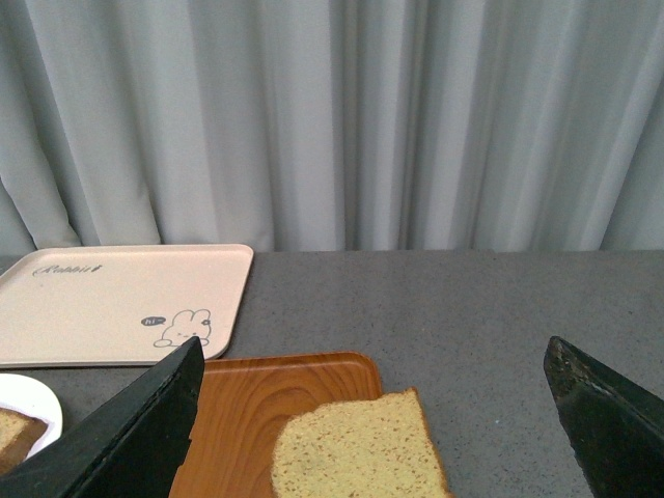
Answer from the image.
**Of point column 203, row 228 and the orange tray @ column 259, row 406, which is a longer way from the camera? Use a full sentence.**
Of point column 203, row 228 and the orange tray @ column 259, row 406, the one sitting further away is point column 203, row 228.

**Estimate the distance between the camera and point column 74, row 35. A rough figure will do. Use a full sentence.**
The scene depth at point column 74, row 35 is 517 millimetres.

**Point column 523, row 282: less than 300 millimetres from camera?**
No

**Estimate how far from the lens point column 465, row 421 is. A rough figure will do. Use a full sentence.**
Point column 465, row 421 lies at roughly 410 millimetres from the camera.

